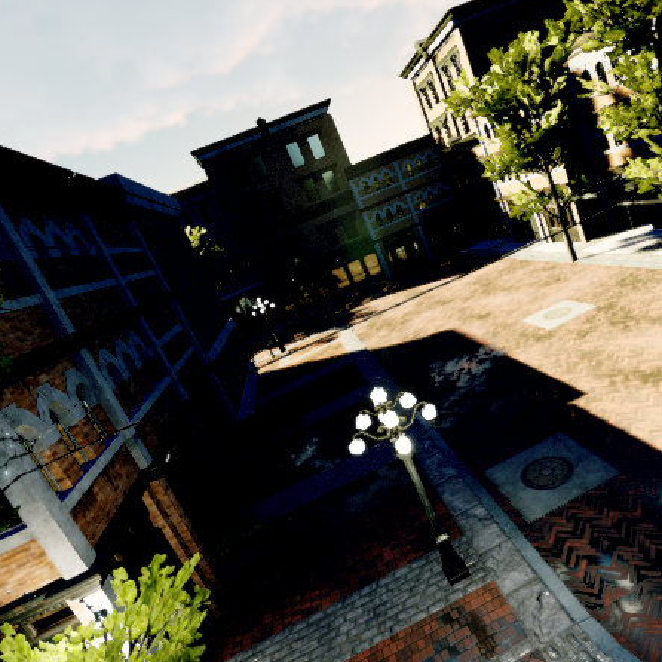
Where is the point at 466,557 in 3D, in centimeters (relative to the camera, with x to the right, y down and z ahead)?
(245, 403, 827)

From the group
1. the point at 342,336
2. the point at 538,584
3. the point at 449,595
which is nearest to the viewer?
the point at 538,584

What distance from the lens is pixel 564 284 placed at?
2005 centimetres

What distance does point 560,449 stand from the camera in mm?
9987

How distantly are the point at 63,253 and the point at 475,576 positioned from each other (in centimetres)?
1055

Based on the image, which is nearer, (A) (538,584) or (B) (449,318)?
(A) (538,584)

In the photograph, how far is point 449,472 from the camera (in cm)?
1083

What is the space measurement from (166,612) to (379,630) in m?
4.37

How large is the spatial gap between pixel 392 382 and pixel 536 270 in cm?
1173

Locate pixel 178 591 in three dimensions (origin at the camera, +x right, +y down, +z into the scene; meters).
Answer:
(-1.48, 2.59, 4.94)

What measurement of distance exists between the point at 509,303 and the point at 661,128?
884 centimetres

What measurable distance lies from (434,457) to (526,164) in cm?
1538

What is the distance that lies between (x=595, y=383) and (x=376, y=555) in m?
7.15

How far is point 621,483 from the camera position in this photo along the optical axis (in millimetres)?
8337

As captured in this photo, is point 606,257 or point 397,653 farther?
point 606,257

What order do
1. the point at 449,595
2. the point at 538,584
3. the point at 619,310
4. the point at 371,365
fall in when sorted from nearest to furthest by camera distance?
1. the point at 538,584
2. the point at 449,595
3. the point at 619,310
4. the point at 371,365

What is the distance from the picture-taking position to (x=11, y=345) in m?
7.54

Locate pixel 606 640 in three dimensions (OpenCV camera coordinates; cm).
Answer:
(362, 404, 587)

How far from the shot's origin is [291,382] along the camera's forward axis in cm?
2341

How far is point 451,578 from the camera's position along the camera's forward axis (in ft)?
25.8

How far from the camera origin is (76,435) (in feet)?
27.0

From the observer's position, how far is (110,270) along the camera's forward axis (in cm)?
1259

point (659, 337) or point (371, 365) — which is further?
point (371, 365)
